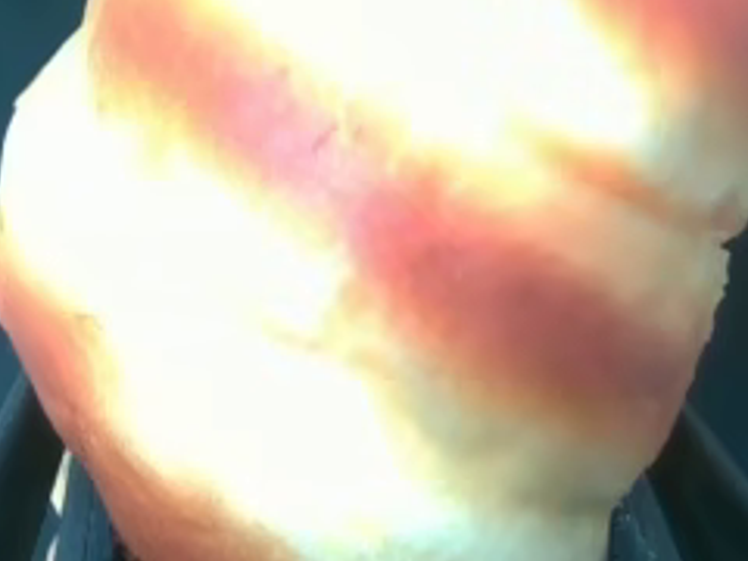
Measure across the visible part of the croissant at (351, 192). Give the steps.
Actual size ~ 5.6 cm
Edge pixels: (53, 63), (705, 345)
Size in pixels = sqrt((705 - 53)**2 + (345 - 63)**2) = 710 px
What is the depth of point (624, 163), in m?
0.069
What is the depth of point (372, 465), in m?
0.073
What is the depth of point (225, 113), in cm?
7.1
